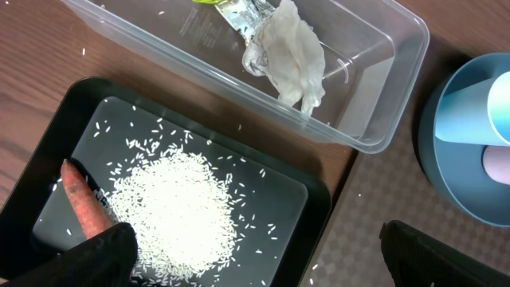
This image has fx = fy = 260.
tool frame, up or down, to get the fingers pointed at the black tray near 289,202 down
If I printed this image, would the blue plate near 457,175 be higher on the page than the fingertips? yes
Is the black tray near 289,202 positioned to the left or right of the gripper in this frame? right
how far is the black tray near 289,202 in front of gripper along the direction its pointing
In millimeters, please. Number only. 167
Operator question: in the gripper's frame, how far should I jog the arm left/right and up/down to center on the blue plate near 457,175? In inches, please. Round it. 10 right and 4 down
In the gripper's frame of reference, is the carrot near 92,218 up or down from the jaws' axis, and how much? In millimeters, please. 97 down
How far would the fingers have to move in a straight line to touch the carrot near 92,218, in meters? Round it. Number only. 0.22
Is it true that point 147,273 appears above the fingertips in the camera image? no
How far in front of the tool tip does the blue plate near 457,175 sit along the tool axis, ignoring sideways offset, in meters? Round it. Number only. 0.21
